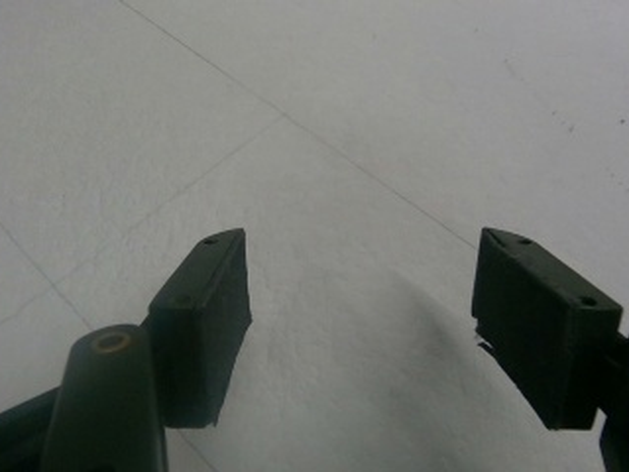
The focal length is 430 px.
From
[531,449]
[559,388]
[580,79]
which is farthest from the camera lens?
[580,79]

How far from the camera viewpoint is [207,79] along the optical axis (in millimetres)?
167

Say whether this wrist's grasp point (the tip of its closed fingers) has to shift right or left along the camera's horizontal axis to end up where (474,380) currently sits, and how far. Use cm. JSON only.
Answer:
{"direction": "right", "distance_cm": 3.2}

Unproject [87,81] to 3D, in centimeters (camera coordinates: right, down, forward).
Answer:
(-8.7, -5.9, 16.4)

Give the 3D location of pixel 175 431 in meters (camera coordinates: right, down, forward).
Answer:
(-0.034, 0.048, 0.105)

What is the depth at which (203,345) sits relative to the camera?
6.9 centimetres

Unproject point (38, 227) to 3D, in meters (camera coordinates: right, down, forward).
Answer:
(-0.085, -0.003, 0.133)

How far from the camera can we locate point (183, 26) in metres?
0.183

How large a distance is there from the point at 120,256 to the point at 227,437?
6.1 cm

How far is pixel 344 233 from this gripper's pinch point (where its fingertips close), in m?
0.025

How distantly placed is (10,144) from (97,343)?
0.119 metres

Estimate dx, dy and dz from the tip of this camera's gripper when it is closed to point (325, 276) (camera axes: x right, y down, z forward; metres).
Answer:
(-0.008, 0.006, 0.016)

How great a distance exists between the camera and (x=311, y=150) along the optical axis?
15.2cm

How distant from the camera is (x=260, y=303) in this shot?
0.404ft

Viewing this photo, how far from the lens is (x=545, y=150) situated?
157 mm

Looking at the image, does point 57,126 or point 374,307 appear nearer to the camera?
point 374,307

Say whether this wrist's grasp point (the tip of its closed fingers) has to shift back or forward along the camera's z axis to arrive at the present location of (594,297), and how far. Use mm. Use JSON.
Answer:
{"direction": "back", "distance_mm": 47}

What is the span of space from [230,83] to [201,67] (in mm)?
15

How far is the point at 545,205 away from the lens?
14.5 centimetres

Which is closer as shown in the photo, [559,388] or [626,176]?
[559,388]

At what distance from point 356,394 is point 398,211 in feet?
0.196

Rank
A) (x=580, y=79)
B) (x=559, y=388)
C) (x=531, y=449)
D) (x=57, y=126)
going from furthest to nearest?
(x=580, y=79)
(x=57, y=126)
(x=531, y=449)
(x=559, y=388)

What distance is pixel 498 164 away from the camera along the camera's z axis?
15.3 cm

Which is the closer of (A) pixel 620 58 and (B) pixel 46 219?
(B) pixel 46 219

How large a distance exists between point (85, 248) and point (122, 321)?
28mm

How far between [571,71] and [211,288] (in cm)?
18.5

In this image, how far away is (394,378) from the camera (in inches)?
4.50
